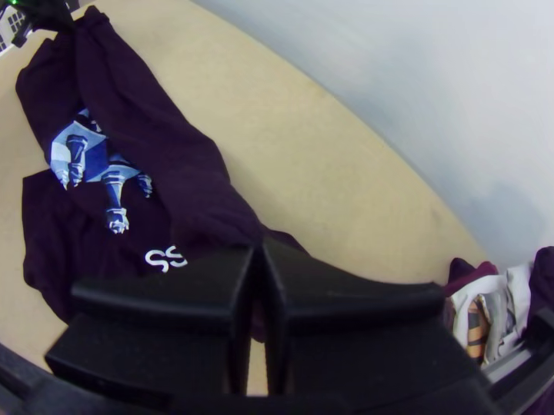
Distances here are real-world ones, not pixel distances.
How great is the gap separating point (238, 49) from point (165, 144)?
257mm

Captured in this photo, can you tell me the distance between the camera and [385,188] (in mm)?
392

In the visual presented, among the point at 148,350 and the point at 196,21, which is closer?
the point at 148,350

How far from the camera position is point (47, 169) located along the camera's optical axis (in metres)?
0.245

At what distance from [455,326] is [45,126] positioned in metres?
0.613

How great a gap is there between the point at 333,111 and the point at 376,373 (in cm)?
43.5

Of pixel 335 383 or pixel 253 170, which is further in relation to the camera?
pixel 253 170

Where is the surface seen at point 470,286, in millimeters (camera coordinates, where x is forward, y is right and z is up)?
(276, 262, -115)

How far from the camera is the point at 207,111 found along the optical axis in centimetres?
35.7

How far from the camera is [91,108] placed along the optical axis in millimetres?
275

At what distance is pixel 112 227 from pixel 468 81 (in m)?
0.522

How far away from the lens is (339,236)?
0.346 meters

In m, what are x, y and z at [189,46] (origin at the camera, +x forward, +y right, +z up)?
(0.392, -0.156, 0.288)

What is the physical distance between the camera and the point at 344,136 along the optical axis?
40.4cm

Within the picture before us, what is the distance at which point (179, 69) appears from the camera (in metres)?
0.371

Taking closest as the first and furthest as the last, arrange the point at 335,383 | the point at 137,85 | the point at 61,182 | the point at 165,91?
the point at 335,383 < the point at 61,182 < the point at 137,85 < the point at 165,91

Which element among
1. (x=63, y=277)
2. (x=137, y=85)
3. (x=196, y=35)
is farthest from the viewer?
(x=196, y=35)

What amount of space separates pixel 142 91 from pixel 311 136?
10.14 inches

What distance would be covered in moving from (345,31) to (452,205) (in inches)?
15.81

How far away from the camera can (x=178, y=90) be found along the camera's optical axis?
0.357 m

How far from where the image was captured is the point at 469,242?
16.14 inches

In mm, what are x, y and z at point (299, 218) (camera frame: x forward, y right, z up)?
(340, 29, -15)
